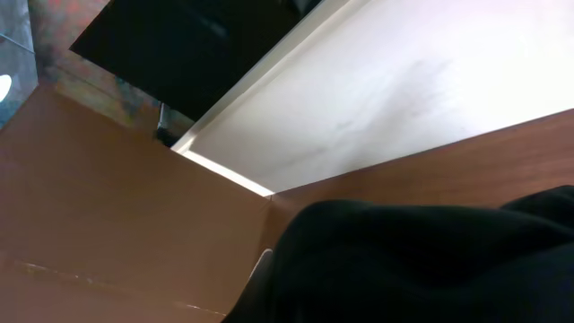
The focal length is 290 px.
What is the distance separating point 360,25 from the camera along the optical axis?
428 millimetres

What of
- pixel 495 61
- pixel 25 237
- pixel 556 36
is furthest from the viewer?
pixel 25 237

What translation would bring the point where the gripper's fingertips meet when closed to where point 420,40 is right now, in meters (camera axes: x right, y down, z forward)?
(0.200, -0.212, 0.332)

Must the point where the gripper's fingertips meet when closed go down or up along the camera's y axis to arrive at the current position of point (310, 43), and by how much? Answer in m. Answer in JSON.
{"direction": "up", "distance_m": 0.229}

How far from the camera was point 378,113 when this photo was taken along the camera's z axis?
584 millimetres

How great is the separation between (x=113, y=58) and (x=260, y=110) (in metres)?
0.509

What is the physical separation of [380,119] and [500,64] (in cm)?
21.8

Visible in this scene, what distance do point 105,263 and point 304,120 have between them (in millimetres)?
630

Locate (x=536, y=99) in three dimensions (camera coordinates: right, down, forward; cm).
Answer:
(40.7, -9.9, 46.5)

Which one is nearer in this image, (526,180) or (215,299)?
(526,180)

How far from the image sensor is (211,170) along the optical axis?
98.2 centimetres

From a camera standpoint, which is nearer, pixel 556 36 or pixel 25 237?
pixel 556 36

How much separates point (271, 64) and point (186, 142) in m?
0.480

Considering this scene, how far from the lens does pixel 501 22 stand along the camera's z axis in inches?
14.85

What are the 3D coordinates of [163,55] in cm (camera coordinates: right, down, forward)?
(-35.1, -30.6, 84.1)

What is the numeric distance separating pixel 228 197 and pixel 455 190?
27.18 inches

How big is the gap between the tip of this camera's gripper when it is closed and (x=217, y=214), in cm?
90.8

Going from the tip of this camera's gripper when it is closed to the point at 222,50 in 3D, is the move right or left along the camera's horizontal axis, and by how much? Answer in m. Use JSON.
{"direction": "left", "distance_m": 0.177}

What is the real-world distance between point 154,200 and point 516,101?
0.882m

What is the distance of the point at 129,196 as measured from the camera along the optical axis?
816 mm

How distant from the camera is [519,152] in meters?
0.494

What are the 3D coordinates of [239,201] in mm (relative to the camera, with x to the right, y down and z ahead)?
(-157, 143, 1026)

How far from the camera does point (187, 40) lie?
2.676 ft

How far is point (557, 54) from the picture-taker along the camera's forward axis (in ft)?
1.300

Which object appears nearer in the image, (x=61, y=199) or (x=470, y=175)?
(x=470, y=175)

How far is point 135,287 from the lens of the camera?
30.77 inches

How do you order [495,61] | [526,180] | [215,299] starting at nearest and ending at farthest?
[495,61], [526,180], [215,299]
